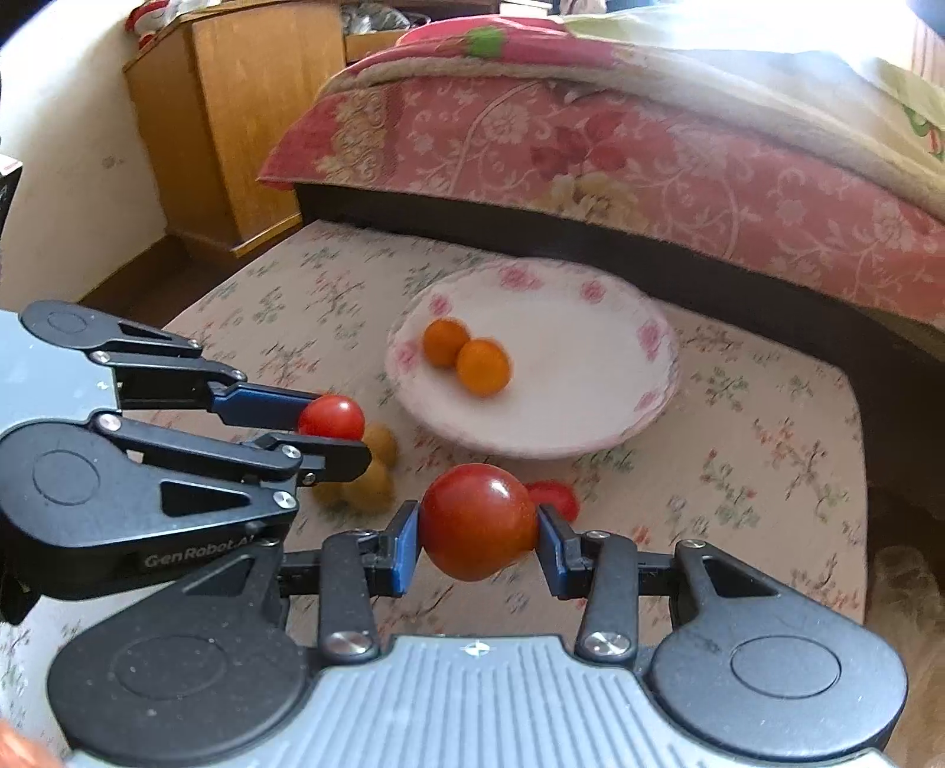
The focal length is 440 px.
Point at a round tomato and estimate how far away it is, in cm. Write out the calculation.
Position in the image: (546, 491)
Opposite edges: (528, 483), (579, 509)
Apparent size = sqrt((579 - 528)^2 + (509 - 483)^2) = 57 px
True size: about 2.8 cm
Distance = focal length * true size / apparent size = 440 * 2.8 / 57 = 21.6 cm
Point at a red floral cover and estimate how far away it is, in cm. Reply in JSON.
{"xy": [612, 158], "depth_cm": 29.2}
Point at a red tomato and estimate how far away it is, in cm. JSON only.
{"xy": [329, 414], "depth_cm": 17.5}
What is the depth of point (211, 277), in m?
0.918
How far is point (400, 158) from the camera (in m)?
0.385
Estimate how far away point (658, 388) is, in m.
0.237
